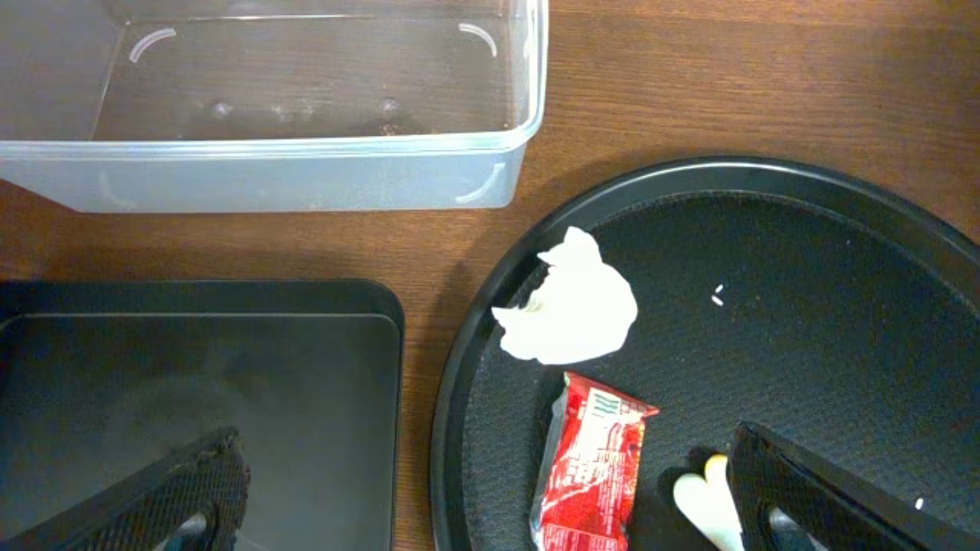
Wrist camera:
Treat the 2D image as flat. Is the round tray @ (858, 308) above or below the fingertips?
The round tray @ (858, 308) appears above the fingertips in the 2D image.
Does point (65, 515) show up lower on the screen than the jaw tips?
Yes.
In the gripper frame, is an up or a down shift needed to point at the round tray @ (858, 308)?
Move the gripper down.
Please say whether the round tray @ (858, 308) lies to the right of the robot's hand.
Yes
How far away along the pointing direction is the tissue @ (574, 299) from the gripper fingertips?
Roughly 155 mm ahead of the tips.
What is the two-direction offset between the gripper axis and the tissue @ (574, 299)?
Go 43 mm to the right and 51 mm down.
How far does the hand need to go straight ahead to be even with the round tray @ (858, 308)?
The round tray @ (858, 308) is 192 mm ahead.
